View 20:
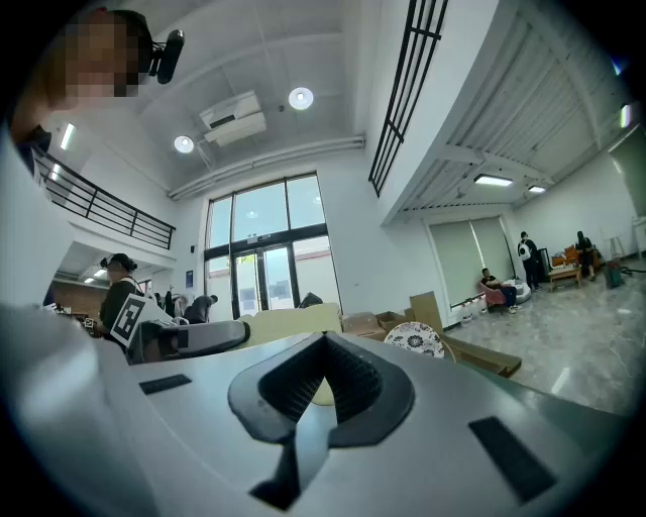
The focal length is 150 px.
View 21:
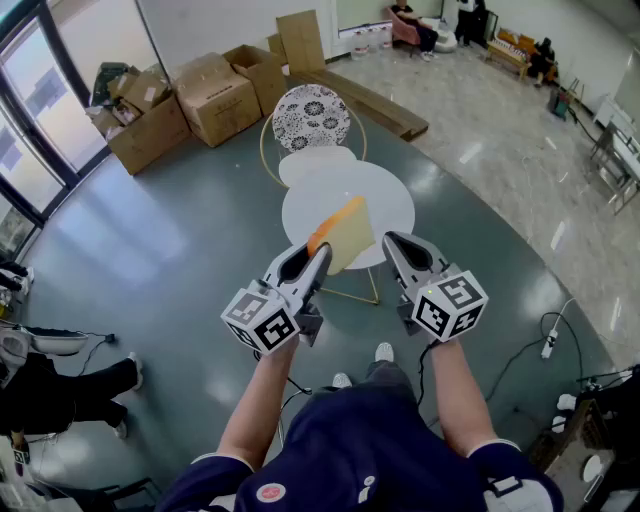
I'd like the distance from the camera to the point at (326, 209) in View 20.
3.40 m.

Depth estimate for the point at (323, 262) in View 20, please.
3.37 m.

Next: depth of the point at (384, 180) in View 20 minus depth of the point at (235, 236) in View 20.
-0.78 m.

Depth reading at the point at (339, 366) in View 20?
0.08 m.

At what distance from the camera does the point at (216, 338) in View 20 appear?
0.12 m.

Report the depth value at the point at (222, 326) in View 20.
0.13 m.

